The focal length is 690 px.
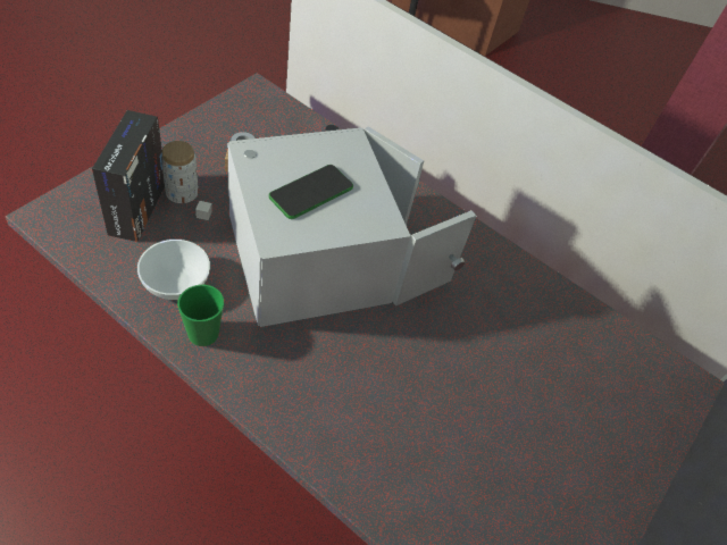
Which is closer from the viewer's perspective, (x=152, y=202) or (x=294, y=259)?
(x=294, y=259)

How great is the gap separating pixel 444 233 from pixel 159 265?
542 mm

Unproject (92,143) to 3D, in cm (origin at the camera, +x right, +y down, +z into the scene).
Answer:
(-101.1, -48.1, 258.6)

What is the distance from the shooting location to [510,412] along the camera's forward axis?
4.080 feet

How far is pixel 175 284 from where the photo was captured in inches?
51.50

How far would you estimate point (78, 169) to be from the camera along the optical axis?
2.498 metres

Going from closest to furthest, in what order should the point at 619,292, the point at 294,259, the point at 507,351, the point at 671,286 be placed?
the point at 294,259 → the point at 507,351 → the point at 671,286 → the point at 619,292

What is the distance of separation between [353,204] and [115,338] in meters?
1.192

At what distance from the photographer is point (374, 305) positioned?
4.410ft

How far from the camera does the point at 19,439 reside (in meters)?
1.878

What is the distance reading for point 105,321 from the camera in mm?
2135

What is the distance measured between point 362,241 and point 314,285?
0.127 m

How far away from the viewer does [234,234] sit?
140.2 cm

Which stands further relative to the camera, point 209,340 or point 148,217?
point 148,217

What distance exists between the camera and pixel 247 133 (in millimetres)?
1564

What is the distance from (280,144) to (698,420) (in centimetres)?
93.1

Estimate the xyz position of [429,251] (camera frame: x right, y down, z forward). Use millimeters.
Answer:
(120, -38, 1254)
